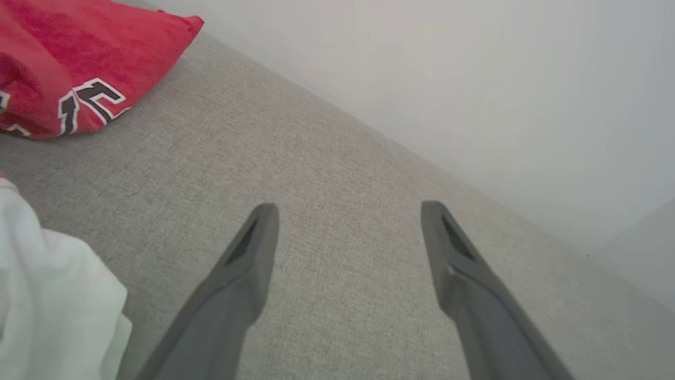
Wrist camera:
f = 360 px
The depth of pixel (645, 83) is 52.1 centimetres.
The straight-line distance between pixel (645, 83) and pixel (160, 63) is 67.3 centimetres.
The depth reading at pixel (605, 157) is 60.5 centimetres.
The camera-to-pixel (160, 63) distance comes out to 25.3 centimetres.
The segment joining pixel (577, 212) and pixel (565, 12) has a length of 39.7 centimetres.
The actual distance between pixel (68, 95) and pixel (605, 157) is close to 74.8 centimetres.
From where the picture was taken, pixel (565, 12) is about 47.5 centimetres away.
